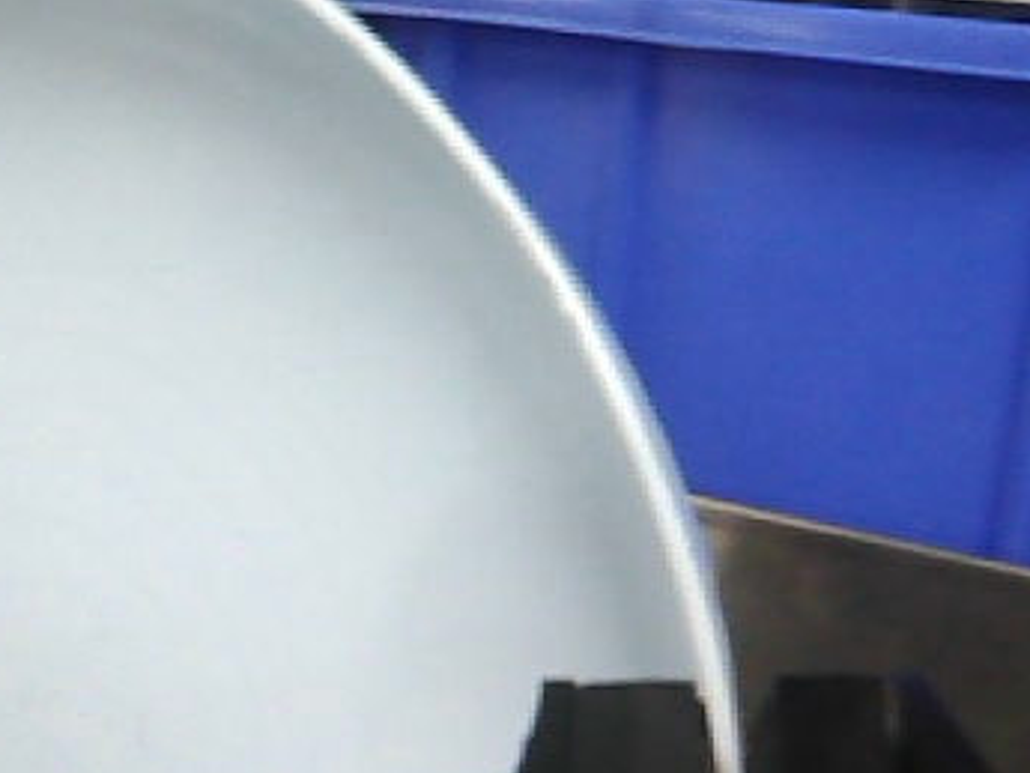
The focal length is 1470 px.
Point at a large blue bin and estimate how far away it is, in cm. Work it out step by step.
Location: (962, 279)
Endpoints: (902, 540), (950, 22)
Size in the image = √((950 − 902)² + (540 − 22)²) = 520 px
Real size ≈ 15.3 cm
Distance from the camera = focal length × real size ÷ size in the image = 1470 × 15.3 ÷ 520 = 43.3 cm
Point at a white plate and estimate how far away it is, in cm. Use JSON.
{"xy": [126, 547], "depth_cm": 16.8}
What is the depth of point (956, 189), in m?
0.42
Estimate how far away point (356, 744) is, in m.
0.16
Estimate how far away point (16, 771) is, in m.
0.17
